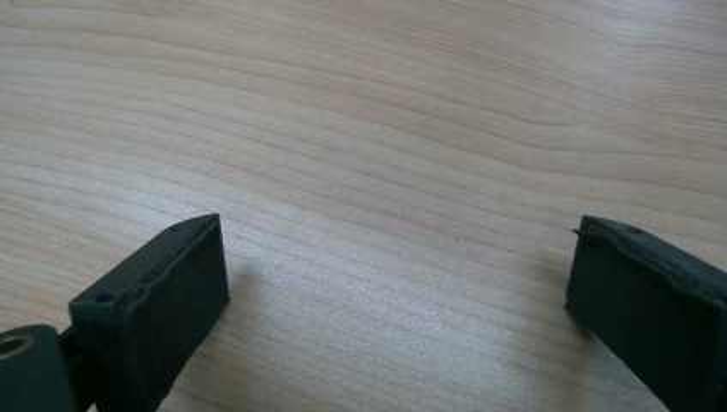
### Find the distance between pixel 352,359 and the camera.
9.3 centimeters

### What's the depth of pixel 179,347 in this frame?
6.8 centimeters

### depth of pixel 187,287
7.0 centimeters

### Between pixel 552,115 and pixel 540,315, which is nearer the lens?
Pixel 540,315

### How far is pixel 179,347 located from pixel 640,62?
17.1 centimeters

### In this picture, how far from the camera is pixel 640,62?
13.6 centimeters

